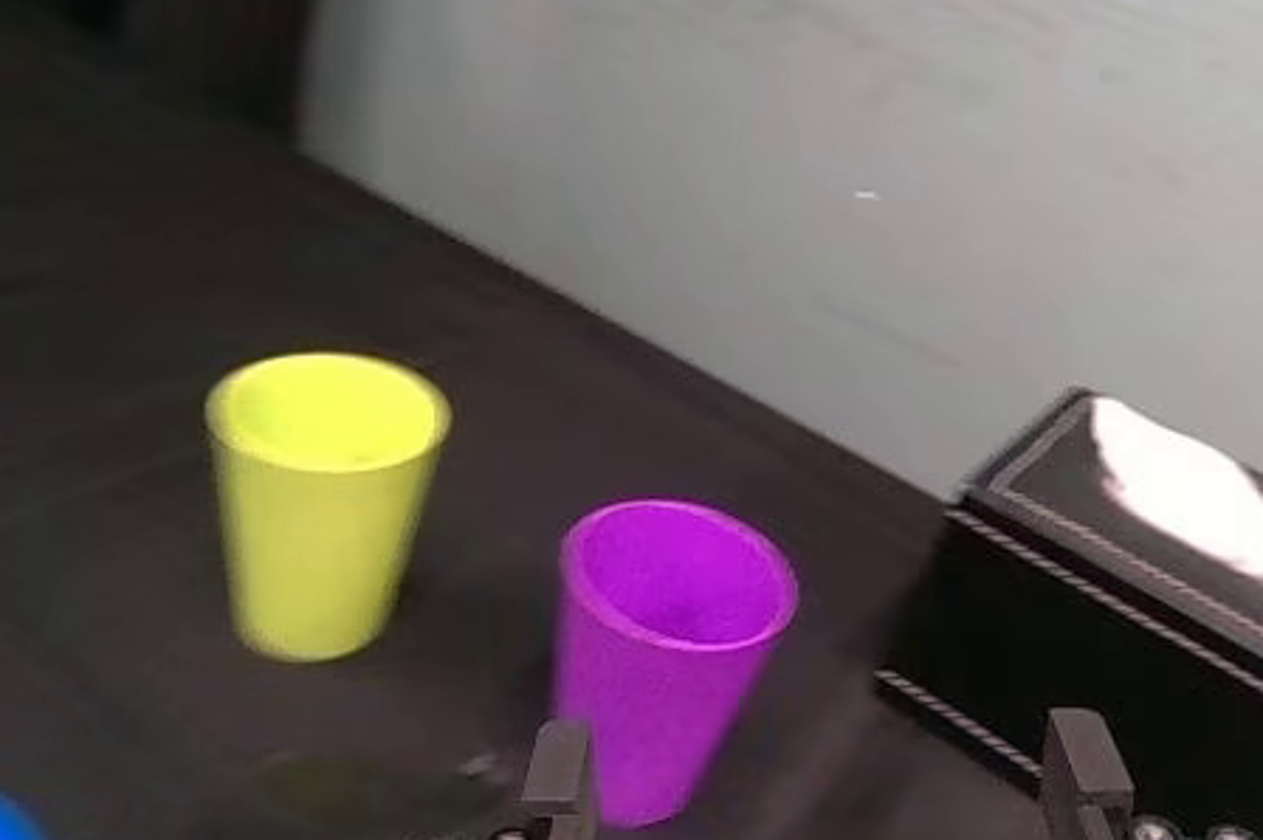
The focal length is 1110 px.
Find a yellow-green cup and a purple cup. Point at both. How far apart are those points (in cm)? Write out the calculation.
Yellow-green cup: at (328, 438), depth ≈ 36.0 cm
Purple cup: at (678, 598), depth ≈ 34.7 cm
Offset across the image ≈ 12.5 cm
Depth offset = 36.0 − 34.7 = 1.3 cm
Distance = √(offset across the image² + depth offset²) = √(12.5² + 1.3²) = 12.6 cm
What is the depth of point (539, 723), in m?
0.354
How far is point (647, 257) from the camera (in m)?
0.915
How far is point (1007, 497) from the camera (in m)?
0.364
